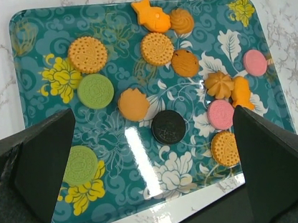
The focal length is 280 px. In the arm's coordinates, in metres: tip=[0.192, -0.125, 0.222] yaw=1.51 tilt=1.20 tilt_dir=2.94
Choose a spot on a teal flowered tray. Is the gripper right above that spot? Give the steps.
Teal flowered tray: pixel (36, 39)
Where the gripper would land: (95, 143)
Gap right in the picture ~ -0.080 m
Gap up in the picture ~ 0.122 m
Picture right, in the arm's axes = (cos(yaw), sin(yaw)) = (cos(1.51), sin(1.51)) = (0.061, 0.998)
Picture up, in the arm's axes = (-sin(yaw), cos(yaw)) = (-0.998, 0.061)
Move = gap right * picture right + gap up * picture up = -0.080 * (0.061, 0.998) + 0.122 * (-0.998, 0.061) = (-0.127, -0.072) m
Goal = tip + move = (0.192, -0.125) + (-0.127, -0.072) = (0.065, -0.197) m
Distance to move = sqrt((-0.127)**2 + (-0.072)**2) = 0.146 m
Lined up (within 0.02 m)? 0.146 >= 0.02, so no
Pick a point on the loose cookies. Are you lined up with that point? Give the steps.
Loose cookies: pixel (157, 49)
Where the gripper would land: (95, 143)
Gap right in the picture ~ 0.075 m
Gap up in the picture ~ 0.128 m
Picture right, in the arm's axes = (cos(yaw), sin(yaw)) = (cos(1.51), sin(1.51)) = (0.061, 0.998)
Picture up, in the arm's axes = (-sin(yaw), cos(yaw)) = (-0.998, 0.061)
Move = gap right * picture right + gap up * picture up = 0.075 * (0.061, 0.998) + 0.128 * (-0.998, 0.061) = (-0.123, 0.083) m
Goal = tip + move = (0.192, -0.125) + (-0.123, 0.083) = (0.069, -0.042) m
Distance to move = sqrt((-0.123)**2 + 0.083**2) = 0.148 m
Lined up (within 0.02 m)? 0.148 >= 0.02, so no
